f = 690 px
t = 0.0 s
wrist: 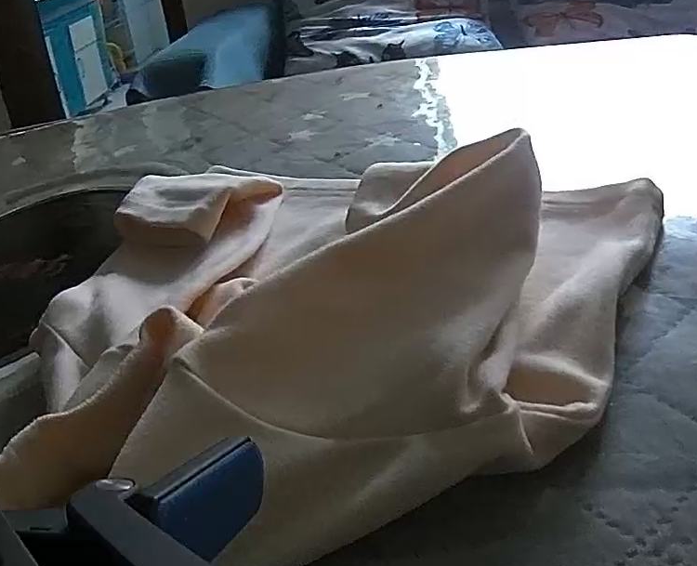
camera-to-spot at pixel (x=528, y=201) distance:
26.5 centimetres
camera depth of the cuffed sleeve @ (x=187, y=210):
35.5 centimetres
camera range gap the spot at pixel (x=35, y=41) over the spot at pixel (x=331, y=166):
203.8 centimetres
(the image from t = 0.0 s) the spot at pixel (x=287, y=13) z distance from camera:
191.5 centimetres
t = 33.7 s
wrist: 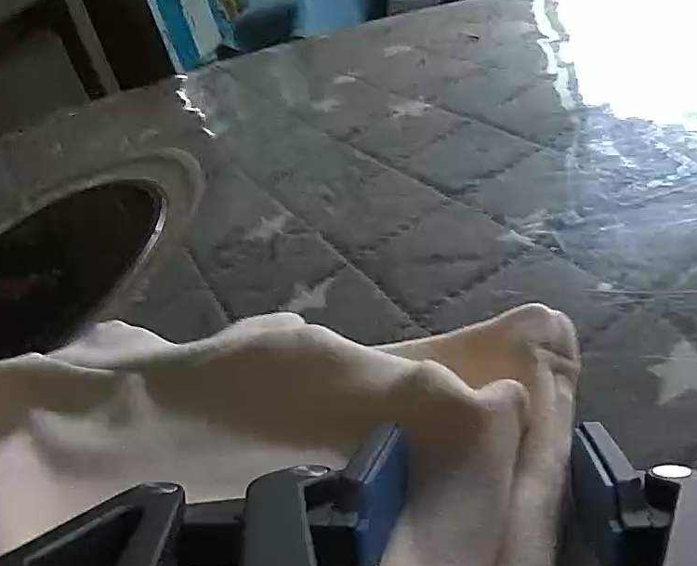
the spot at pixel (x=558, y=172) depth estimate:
26.7 centimetres
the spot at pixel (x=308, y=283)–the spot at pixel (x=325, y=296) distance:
1.5 centimetres
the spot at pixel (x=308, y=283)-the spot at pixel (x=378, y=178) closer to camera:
The spot at pixel (x=308, y=283)
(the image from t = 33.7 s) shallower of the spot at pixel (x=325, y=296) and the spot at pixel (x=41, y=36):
The spot at pixel (x=325, y=296)
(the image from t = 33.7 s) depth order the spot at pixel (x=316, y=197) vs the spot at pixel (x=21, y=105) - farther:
The spot at pixel (x=21, y=105)
